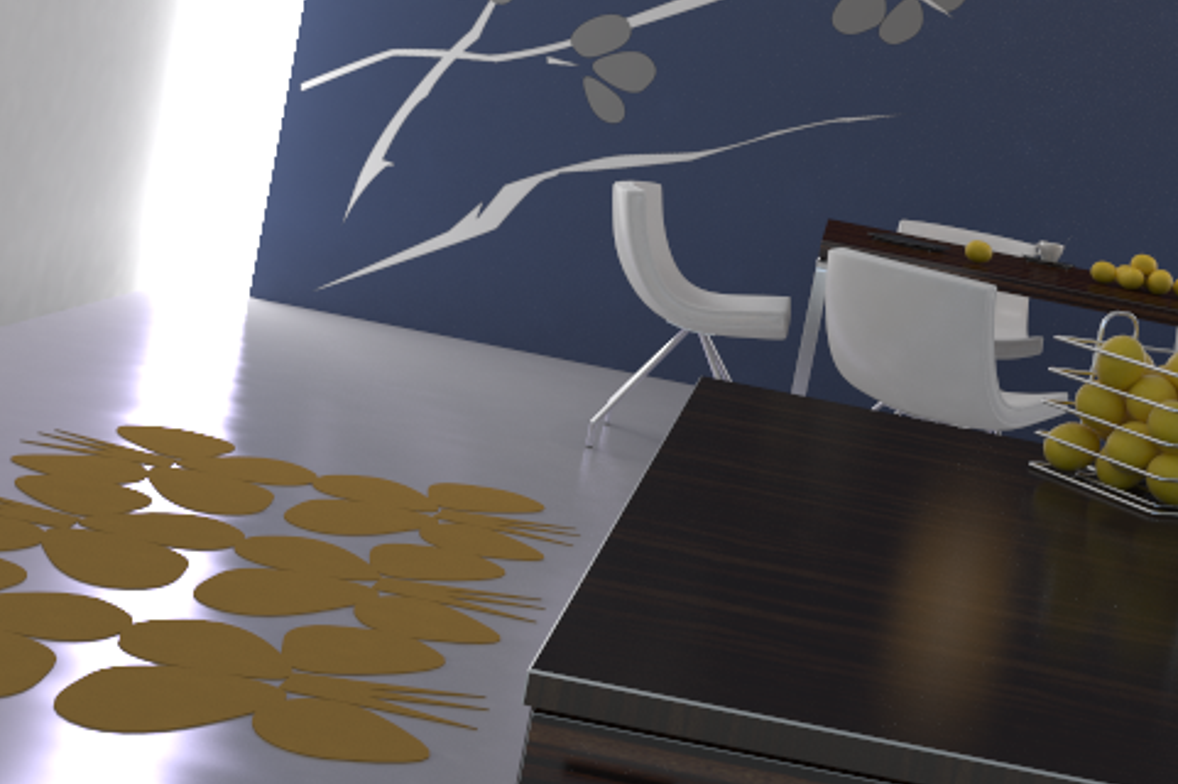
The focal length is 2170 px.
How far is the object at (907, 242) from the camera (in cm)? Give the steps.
Edge pixels: (866, 241), (960, 245)
Physical size ≈ 29.0 cm
Size in pixels = sqrt((960 - 866)^2 + (245 - 241)^2) = 94 px
Depth = focal length * physical size / size in pixels = 2170 * 29.0 / 94 = 669.5 cm
